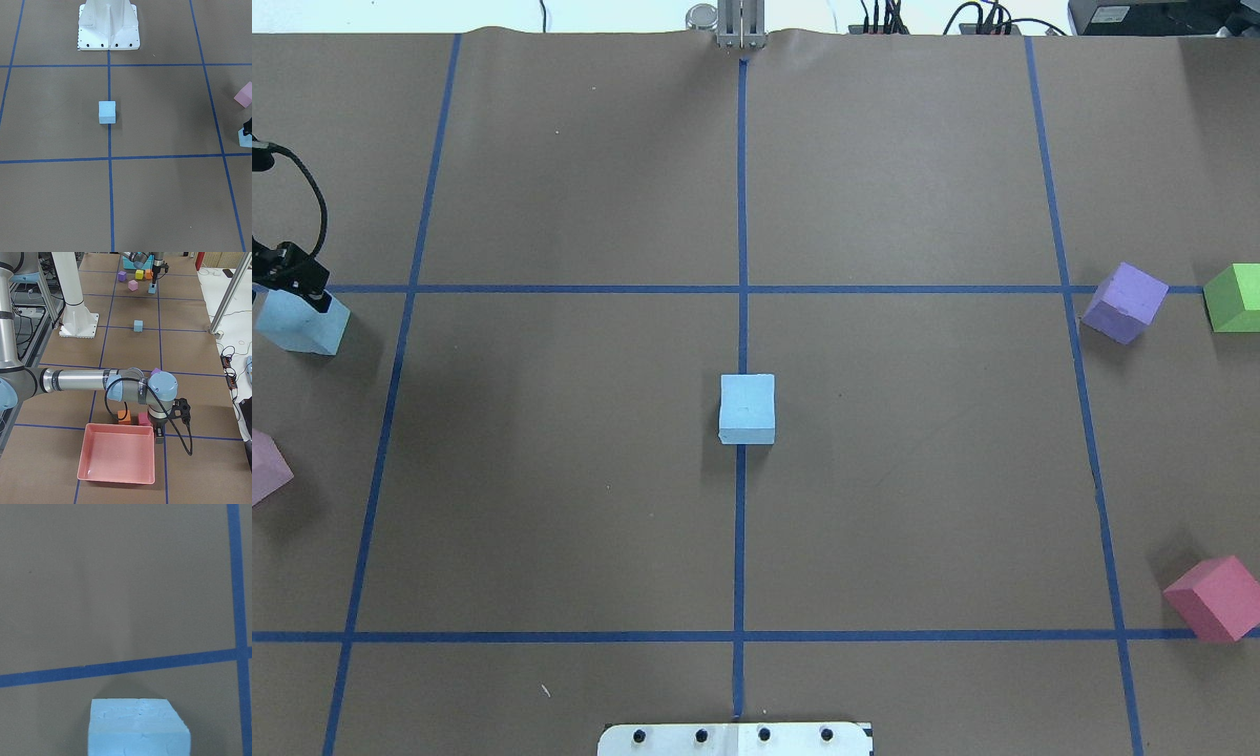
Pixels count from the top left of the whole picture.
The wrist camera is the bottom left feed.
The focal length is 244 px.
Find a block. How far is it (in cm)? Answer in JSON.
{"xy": [137, 726], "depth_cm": 14.9}
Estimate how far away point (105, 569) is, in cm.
19.1
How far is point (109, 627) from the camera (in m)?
0.195
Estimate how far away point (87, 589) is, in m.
0.191
